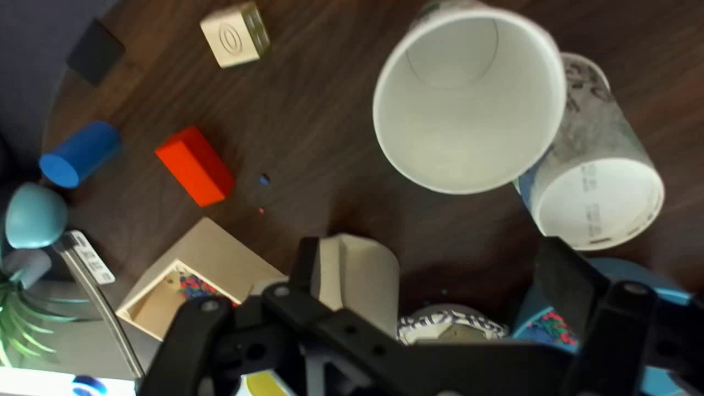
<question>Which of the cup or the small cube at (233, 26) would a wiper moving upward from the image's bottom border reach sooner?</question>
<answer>the cup</answer>
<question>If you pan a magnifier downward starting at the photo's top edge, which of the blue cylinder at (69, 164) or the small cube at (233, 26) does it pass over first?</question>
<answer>the small cube</answer>
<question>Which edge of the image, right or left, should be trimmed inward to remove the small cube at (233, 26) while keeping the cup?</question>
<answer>left</answer>
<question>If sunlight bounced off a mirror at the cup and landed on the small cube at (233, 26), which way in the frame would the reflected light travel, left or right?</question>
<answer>left</answer>
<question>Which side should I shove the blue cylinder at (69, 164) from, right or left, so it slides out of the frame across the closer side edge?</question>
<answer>right</answer>
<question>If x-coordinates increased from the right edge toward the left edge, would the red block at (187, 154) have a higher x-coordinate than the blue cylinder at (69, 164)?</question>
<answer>no</answer>
